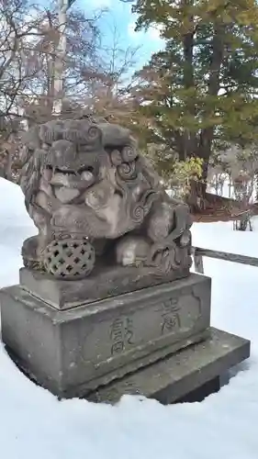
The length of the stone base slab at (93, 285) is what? 2.6 feet
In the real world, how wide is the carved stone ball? 0.8 feet
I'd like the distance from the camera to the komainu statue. 10.2 feet
